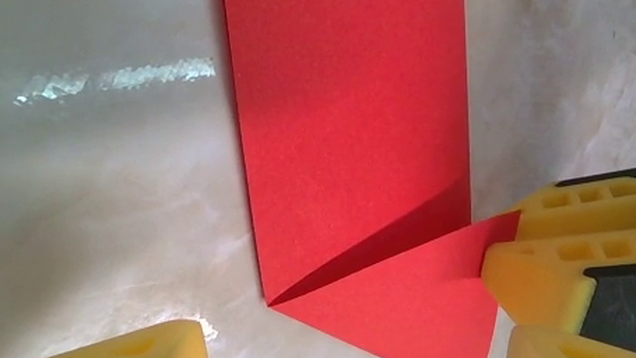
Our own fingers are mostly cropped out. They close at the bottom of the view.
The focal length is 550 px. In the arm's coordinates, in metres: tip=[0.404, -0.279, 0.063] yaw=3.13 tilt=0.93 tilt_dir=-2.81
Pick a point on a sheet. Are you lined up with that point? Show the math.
Sheet: pixel (340, 74)
Going straight down, the gripper lands at: (200, 280)
Error right in the image: about 0.044 m
Error up in the image: about 0.045 m
Image right, in the arm's axes = (cos(yaw), sin(yaw)) = (cos(3.13), sin(3.13)) = (-1.000, 0.012)
Image up, in the arm's axes = (-sin(yaw), cos(yaw)) = (-0.012, -1.000)
Move = error right * image right + error up * image up = 0.044 * (-1.000, 0.012) + 0.045 * (-0.012, -1.000) = (-0.045, -0.044) m
Target = tip + move = (0.404, -0.279) + (-0.045, -0.044) = (0.359, -0.323) m
Distance to move = sqrt((-0.045)^2 + (-0.044)^2) = 0.063 m
Lined up (within 0.02 m)? 0.063 >= 0.02, so no
